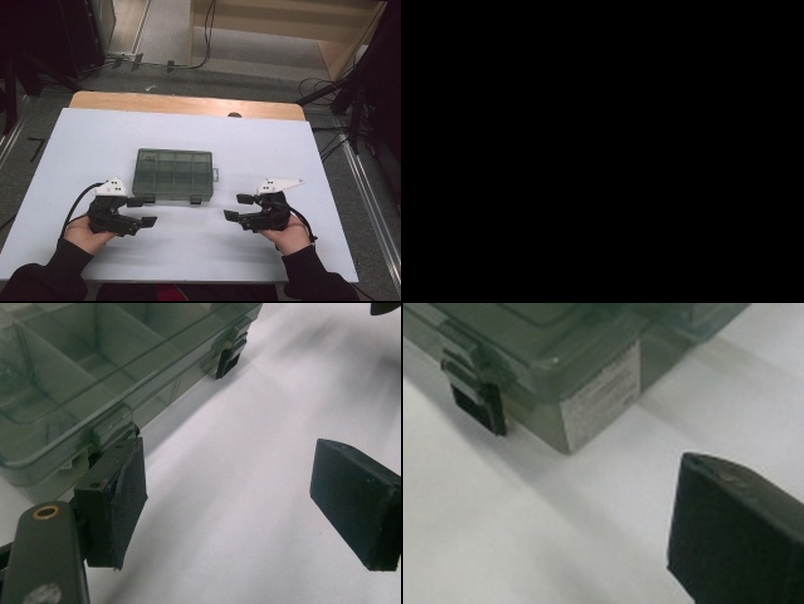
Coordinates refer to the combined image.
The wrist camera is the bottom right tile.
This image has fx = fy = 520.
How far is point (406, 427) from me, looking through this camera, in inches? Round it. 8
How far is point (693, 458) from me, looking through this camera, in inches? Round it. 4
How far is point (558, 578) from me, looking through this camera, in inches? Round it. 6
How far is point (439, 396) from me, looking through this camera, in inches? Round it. 8
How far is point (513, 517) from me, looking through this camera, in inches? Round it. 7
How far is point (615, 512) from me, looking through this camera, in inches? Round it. 7
